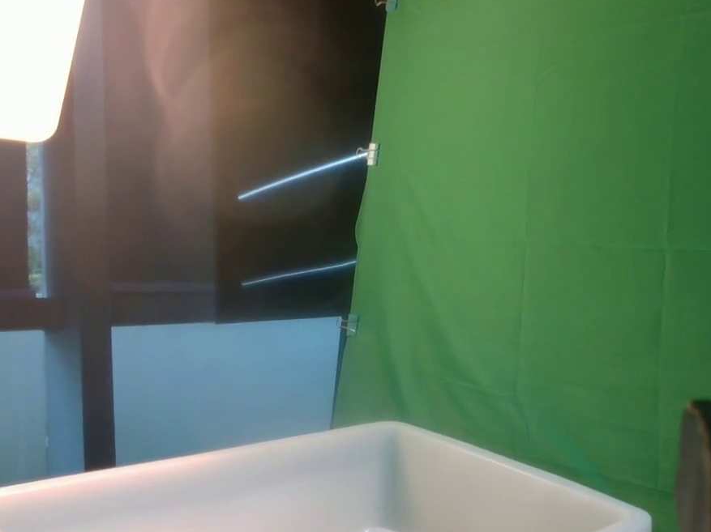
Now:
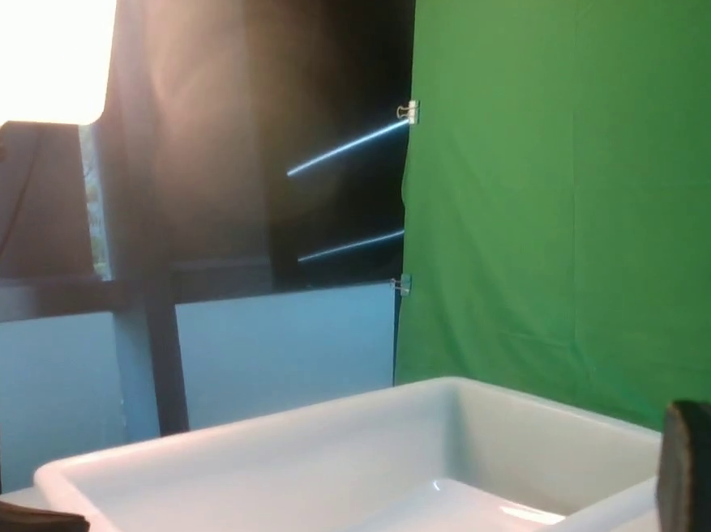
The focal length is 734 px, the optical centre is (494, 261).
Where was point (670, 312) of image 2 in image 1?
[611, 370]
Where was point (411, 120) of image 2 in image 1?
[369, 159]
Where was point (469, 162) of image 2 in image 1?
[425, 207]
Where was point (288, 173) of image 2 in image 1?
[239, 197]
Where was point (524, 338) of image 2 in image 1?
[467, 386]
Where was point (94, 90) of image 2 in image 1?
[48, 109]
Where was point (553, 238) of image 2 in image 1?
[502, 289]
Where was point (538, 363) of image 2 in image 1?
[480, 412]
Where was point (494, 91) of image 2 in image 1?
[455, 140]
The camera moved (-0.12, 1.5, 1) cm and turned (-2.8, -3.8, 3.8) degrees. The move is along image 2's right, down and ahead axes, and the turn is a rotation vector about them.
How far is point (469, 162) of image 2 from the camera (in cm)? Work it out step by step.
Same point in image 1: (425, 207)
Lens distortion: small
Corrected for the turn = (425, 207) rotated by (2.8, 3.8, -3.8) degrees = (469, 174)
Parallax in y = 174 - 162 = 12 px
Pixels from centre = 174 - 261 = -87 px
Depth = (focal length × move down - pixels from centre × move ahead) / parallax = (734 × 1.5 - (-87) × 1) / 12 = (1101 - (-87)) / 12 = 1188 / 12 = 99.0 cm
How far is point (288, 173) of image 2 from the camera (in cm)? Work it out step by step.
Same point in image 1: (239, 197)
Lens distortion: small
Corrected for the turn = (239, 197) rotated by (2.8, 3.8, -3.8) degrees = (287, 178)
Parallax in y = 178 - 173 = 5 px, too small to triangulate
Depth by eye ≈ 114.9 cm
